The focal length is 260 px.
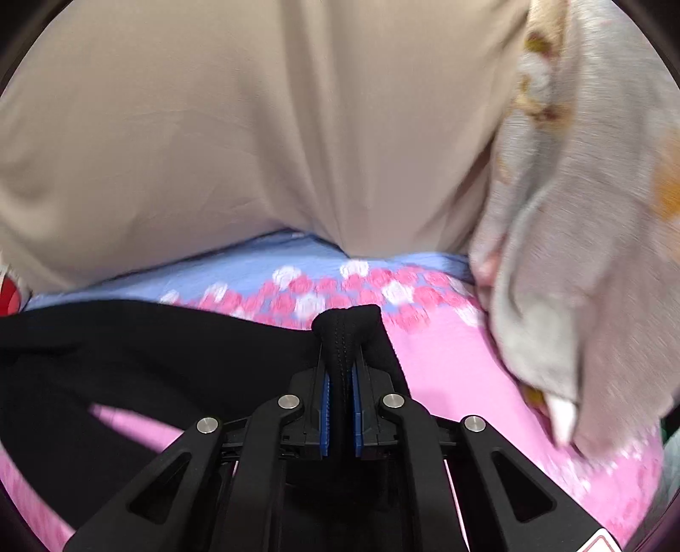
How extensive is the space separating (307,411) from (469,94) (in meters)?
0.335

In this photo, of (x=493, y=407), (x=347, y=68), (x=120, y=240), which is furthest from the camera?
(x=120, y=240)

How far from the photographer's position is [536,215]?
0.183 meters

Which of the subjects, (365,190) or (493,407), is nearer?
(493,407)

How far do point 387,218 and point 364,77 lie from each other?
163 millimetres

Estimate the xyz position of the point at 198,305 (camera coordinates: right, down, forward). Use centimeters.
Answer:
(-17.7, 2.4, 29.0)

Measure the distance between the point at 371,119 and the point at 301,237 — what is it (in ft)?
0.601

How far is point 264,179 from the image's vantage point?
27.0 cm

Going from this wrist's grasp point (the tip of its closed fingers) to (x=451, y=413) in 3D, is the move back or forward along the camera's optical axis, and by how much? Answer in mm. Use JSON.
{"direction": "forward", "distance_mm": 42}

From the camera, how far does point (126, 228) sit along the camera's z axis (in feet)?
0.916

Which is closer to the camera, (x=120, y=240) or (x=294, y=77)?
(x=294, y=77)

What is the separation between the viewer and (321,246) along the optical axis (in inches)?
13.39

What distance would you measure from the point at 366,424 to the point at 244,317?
0.230 m

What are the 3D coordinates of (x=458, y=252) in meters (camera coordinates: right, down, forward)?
(0.146, -0.041, 0.299)

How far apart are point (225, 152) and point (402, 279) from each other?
0.245m

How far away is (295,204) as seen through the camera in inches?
11.61

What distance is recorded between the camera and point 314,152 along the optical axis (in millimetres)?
264

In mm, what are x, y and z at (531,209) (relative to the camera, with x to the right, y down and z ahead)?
(179, -71, 189)

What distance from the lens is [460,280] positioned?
10.79 inches

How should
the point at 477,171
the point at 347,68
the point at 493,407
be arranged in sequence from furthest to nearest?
the point at 477,171
the point at 347,68
the point at 493,407

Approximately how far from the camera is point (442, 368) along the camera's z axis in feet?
0.661

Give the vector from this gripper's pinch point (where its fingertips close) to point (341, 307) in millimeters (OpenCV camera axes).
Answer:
(0, -14, 137)

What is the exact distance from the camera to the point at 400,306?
25.7 cm

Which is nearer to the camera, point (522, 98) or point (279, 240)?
point (522, 98)

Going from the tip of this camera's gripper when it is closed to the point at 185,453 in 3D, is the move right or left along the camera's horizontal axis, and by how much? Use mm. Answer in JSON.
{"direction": "left", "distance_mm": 44}

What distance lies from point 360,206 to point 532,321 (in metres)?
0.215

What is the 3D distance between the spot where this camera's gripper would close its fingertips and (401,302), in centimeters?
14.6
